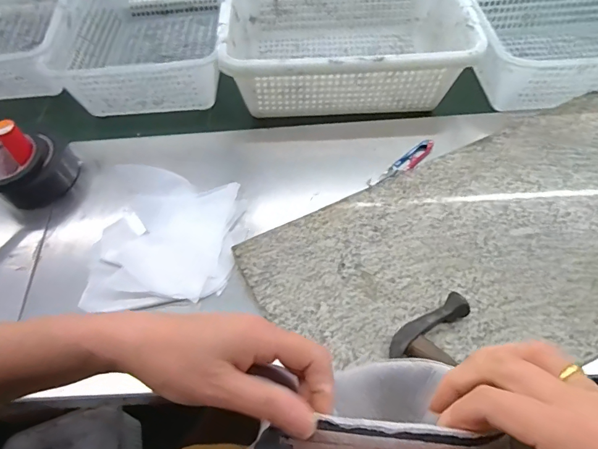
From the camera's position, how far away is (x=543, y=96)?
0.690m

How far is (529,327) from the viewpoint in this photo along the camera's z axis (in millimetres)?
470

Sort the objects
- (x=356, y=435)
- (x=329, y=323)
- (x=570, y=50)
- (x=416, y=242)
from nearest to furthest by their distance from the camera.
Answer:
(x=356, y=435), (x=329, y=323), (x=416, y=242), (x=570, y=50)

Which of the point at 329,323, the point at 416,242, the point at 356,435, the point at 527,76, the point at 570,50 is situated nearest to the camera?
the point at 356,435

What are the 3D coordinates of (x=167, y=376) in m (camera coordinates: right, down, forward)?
(-0.070, 0.081, 0.212)

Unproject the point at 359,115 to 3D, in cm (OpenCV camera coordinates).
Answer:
(10.0, -18.3, 72.2)

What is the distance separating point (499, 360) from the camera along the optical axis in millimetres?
206

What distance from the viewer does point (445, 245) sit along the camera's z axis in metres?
0.524

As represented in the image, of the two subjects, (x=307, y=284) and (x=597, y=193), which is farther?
(x=597, y=193)

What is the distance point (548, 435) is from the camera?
17.1cm

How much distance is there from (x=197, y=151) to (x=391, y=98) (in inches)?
13.91

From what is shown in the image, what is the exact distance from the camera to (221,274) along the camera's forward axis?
52.3 cm

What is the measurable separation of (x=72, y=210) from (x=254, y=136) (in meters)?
0.316

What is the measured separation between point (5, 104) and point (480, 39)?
82.4 centimetres

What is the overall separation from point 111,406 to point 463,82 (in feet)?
3.215

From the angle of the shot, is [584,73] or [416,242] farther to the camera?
[584,73]

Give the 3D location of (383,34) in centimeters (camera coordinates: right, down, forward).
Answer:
(16.2, -37.0, 84.2)

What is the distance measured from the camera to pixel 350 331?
46.5 centimetres

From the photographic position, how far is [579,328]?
47.0 cm

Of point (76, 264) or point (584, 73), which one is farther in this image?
point (584, 73)

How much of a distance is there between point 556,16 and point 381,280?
0.707 m

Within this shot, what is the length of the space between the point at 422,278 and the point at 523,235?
0.143 m

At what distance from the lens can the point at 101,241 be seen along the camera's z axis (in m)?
0.556
